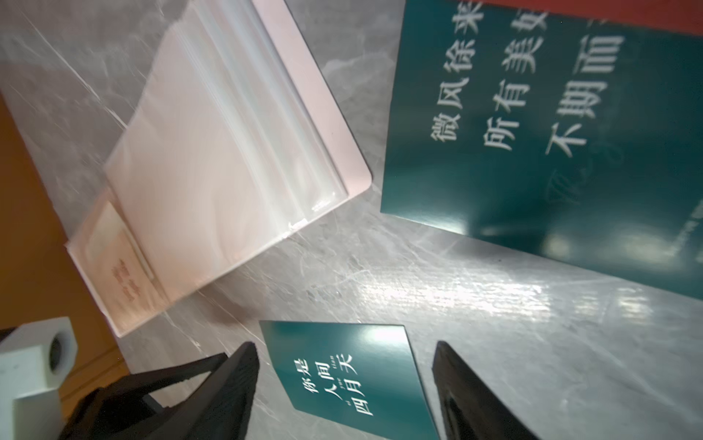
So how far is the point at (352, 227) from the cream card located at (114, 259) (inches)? 13.1 in
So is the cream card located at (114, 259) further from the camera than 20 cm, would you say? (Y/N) Y
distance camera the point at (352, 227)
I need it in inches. 6.0 in
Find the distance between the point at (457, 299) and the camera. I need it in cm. 13.1 cm
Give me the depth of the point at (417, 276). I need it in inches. 5.5 in
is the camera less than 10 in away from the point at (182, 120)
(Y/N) Y
